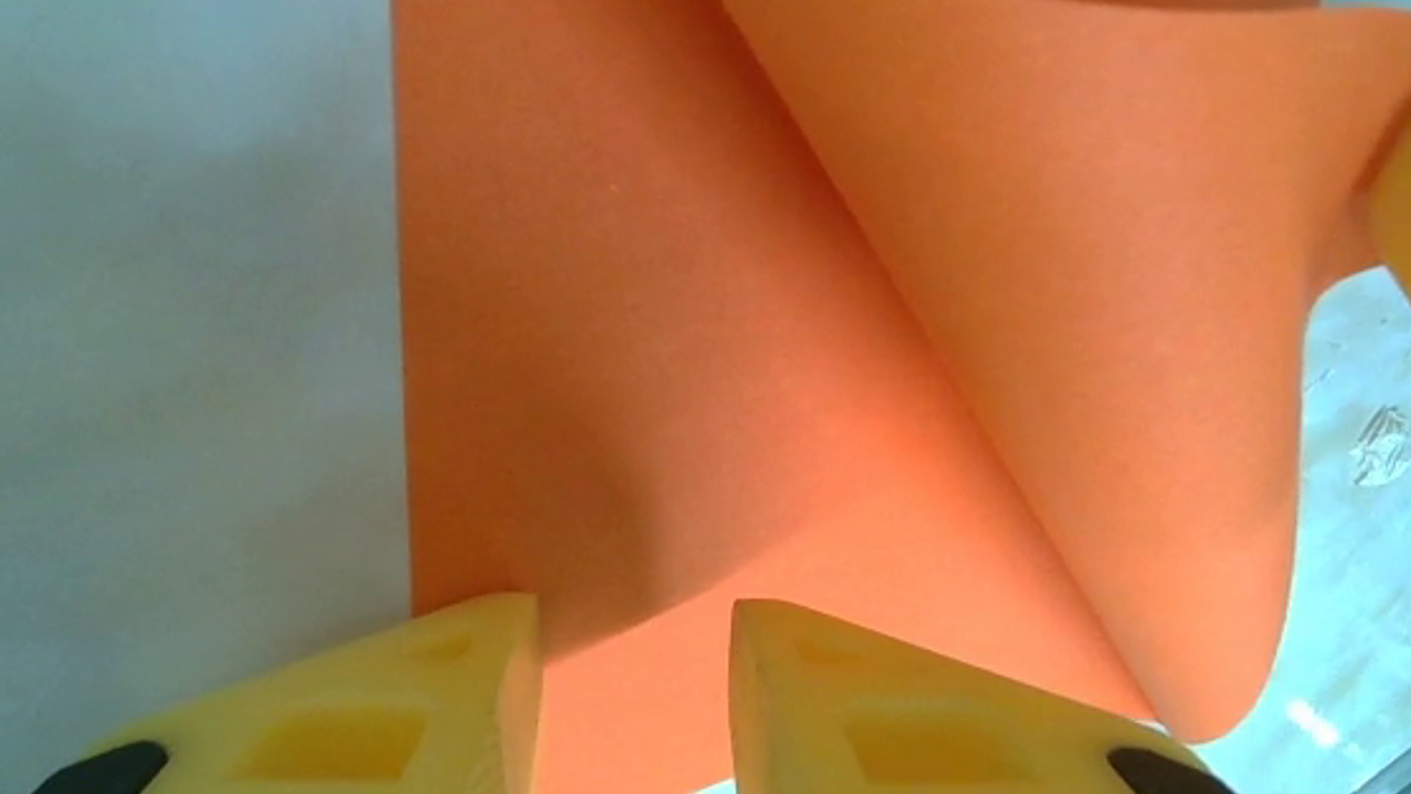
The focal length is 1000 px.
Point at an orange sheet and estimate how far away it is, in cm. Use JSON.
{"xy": [892, 143], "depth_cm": 7.7}
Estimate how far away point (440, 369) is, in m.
0.080
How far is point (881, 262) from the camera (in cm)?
9.5
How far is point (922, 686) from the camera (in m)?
0.072
